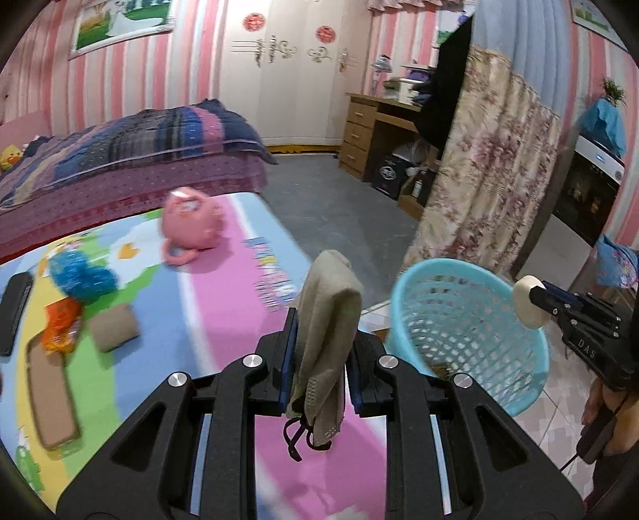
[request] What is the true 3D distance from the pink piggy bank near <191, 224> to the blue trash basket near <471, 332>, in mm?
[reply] Close to 472 mm.
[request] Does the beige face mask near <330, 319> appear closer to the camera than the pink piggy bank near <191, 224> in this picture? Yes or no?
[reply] yes
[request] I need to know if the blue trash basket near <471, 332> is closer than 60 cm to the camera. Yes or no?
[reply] yes
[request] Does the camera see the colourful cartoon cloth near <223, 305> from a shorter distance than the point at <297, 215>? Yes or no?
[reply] yes
